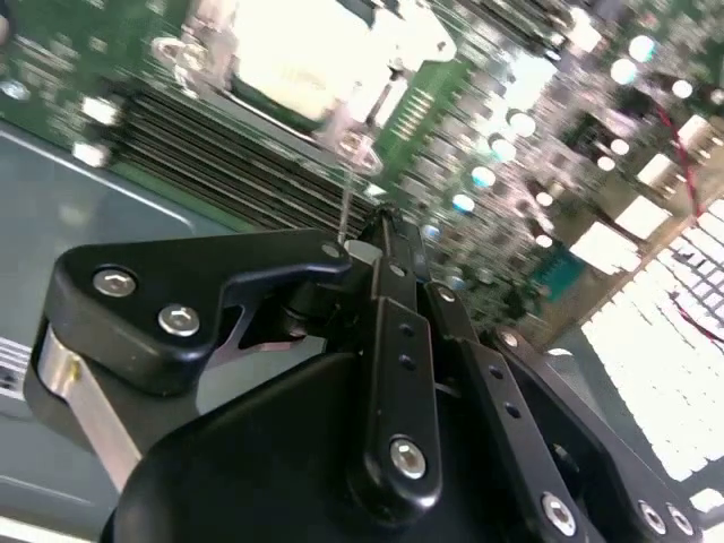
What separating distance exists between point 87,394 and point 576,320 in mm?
198

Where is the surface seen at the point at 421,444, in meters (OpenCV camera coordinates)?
(0.009, 0.027, 0.068)

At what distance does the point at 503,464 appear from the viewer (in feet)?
0.239

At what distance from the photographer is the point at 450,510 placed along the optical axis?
68mm

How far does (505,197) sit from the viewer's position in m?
0.211

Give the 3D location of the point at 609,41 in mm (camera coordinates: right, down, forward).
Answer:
(98, -89, 174)

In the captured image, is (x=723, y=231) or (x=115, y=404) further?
(x=723, y=231)

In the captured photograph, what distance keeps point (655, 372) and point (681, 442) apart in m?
0.026

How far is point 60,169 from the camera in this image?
7.69 inches

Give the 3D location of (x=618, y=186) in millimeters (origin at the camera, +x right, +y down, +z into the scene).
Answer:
(113, -36, 195)

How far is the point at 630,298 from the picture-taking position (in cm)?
18.8

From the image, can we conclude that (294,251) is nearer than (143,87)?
Yes

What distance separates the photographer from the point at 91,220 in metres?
0.182

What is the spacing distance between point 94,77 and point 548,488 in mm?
215

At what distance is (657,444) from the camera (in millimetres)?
150

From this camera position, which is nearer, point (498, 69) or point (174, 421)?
point (174, 421)

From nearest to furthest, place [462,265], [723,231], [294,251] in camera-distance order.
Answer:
[294,251], [723,231], [462,265]

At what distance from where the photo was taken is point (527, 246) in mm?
225

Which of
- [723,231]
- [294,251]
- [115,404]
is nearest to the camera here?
[115,404]

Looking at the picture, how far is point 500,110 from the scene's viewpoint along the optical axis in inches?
7.44

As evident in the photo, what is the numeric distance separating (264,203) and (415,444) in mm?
166

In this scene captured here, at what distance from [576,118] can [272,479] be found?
7.51 inches

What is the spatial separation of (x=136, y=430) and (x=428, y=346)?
0.182 ft
